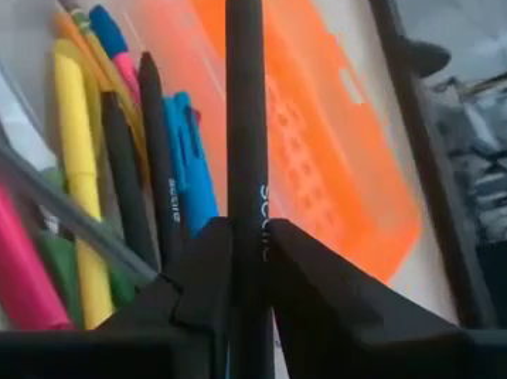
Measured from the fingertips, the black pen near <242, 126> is 2.6 centimetres away.
